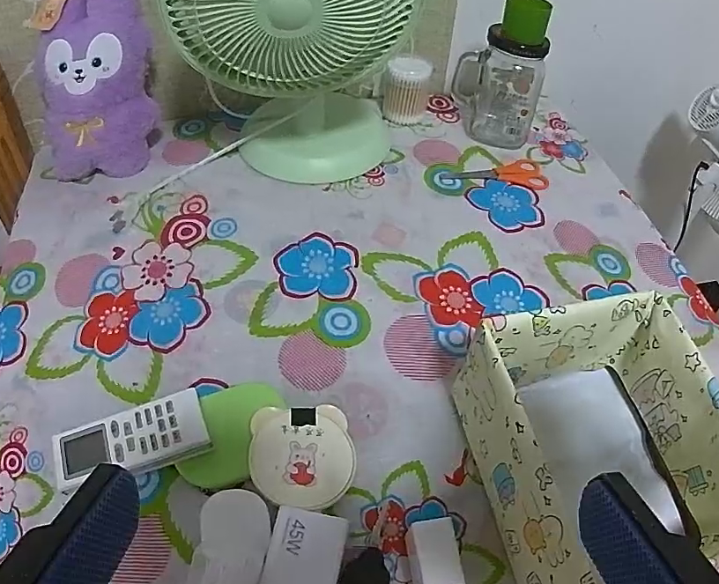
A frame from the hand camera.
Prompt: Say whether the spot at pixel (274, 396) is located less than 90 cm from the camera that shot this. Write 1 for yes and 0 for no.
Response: 1

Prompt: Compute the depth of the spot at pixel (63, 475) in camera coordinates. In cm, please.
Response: Approx. 32.9 cm.

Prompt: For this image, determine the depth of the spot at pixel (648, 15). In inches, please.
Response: Approx. 26.6 in.

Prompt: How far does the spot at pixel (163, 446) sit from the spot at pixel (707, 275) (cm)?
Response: Approx. 153.7 cm.

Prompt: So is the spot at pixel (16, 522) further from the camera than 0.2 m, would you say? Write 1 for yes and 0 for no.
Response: 1

